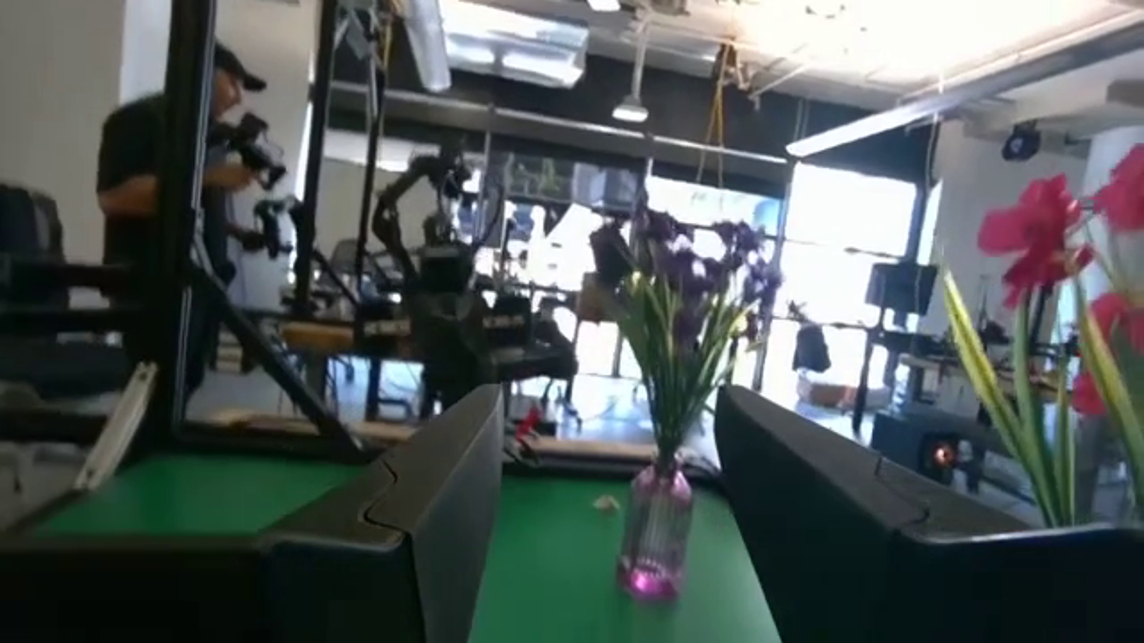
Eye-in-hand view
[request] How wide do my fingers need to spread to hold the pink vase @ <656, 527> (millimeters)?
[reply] My estimate is 56 millimeters.
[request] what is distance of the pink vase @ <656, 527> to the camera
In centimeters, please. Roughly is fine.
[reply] Depth: 50 centimeters.
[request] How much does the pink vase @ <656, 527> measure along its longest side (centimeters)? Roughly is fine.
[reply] Roughly 12 centimeters.
